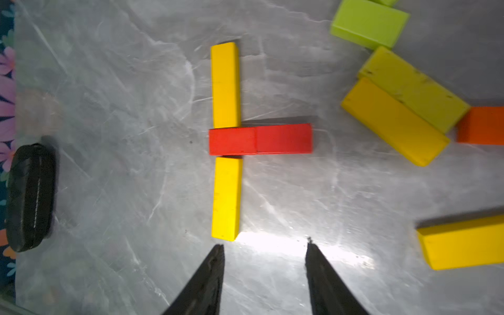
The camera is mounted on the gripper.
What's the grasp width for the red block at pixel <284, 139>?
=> 28 millimetres wide.
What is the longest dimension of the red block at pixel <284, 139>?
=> Approximately 58 millimetres.
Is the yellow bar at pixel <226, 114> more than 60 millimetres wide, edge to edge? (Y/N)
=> N
